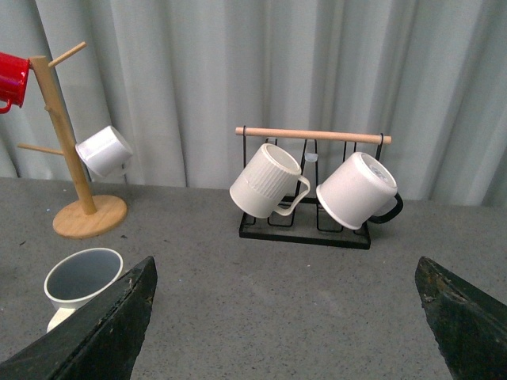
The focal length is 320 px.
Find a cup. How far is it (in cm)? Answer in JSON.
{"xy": [272, 173], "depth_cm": 46.8}
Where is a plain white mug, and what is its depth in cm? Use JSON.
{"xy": [361, 185], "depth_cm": 44.7}
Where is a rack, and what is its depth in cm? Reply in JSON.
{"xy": [309, 226], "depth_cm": 58.3}
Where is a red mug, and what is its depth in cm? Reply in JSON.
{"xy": [14, 67], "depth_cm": 43.0}
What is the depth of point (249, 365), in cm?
35.8
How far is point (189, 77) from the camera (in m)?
0.593
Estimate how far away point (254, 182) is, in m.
0.482
